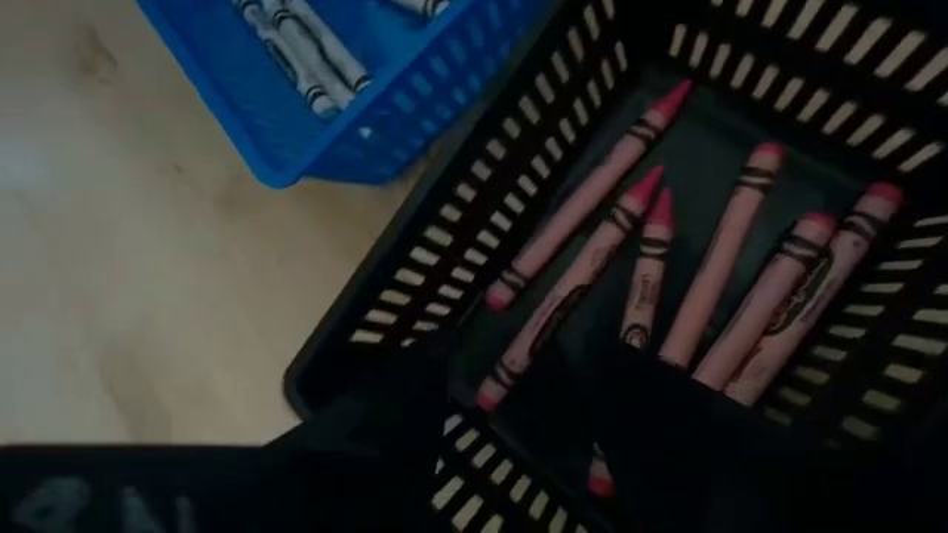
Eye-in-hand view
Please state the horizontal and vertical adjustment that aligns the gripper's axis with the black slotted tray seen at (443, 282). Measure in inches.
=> Left: 0.8 inches / up: 0.1 inches.
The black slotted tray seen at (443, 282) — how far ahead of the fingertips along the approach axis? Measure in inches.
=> 1.4 inches.
